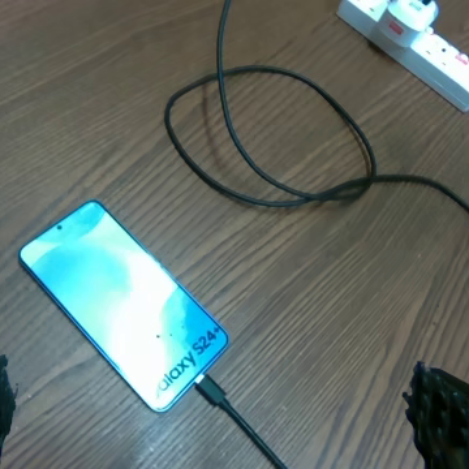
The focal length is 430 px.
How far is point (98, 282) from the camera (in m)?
0.313
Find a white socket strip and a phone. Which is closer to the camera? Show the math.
White socket strip: pixel (443, 67), depth ~ 49.2 cm
Phone: pixel (154, 332), depth ~ 30.5 cm
Compare the depths: 30.5 < 49.2
Closer: phone
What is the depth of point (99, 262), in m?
0.320
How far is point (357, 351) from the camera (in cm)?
34.0
